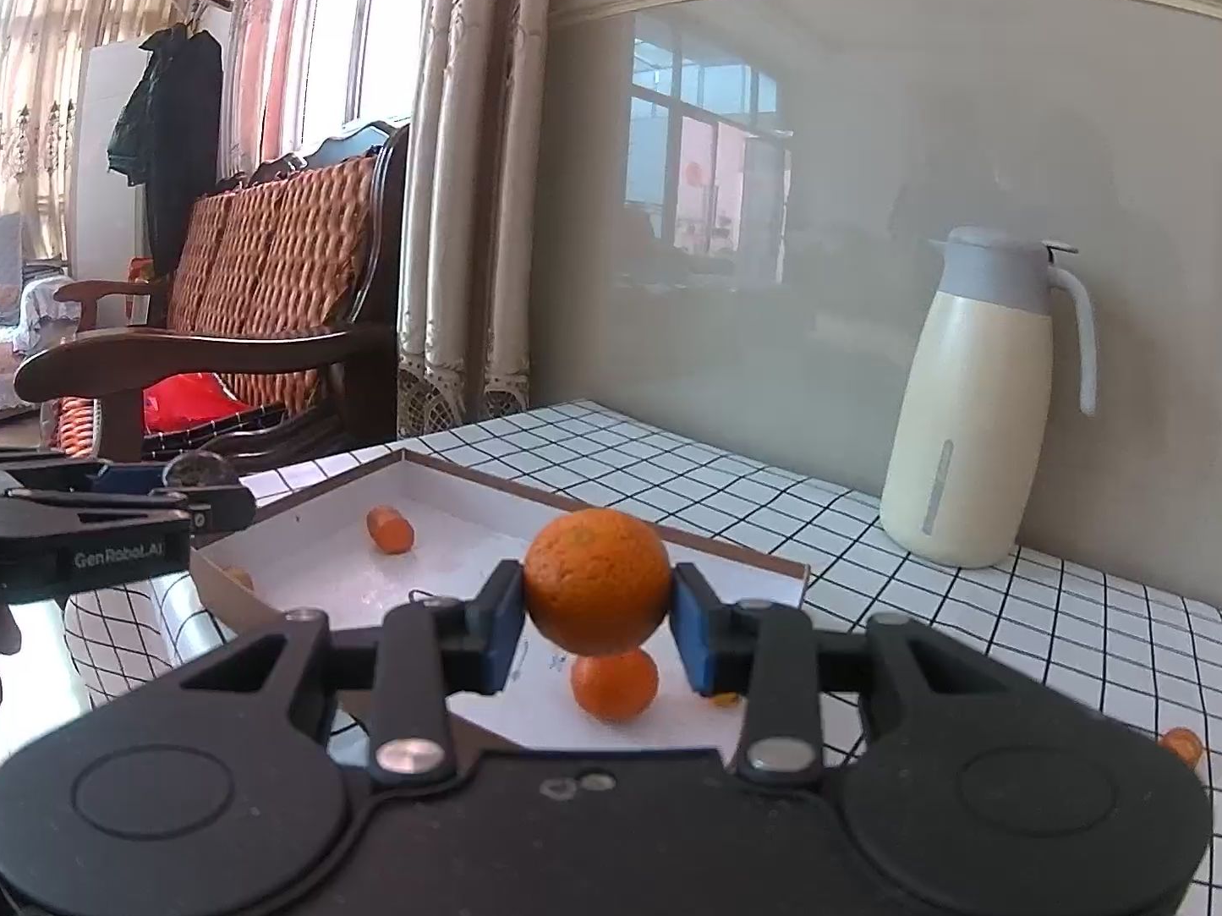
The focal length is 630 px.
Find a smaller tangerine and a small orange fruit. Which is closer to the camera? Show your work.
Smaller tangerine: at (386, 525), depth ~ 42.3 cm
Small orange fruit: at (616, 686), depth ~ 28.2 cm
Comparison: 28.2 < 42.3
Closer: small orange fruit
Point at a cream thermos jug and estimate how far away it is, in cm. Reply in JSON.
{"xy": [978, 392], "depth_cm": 42.1}
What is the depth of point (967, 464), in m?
0.430
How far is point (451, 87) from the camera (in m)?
0.727
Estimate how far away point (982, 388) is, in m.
0.419
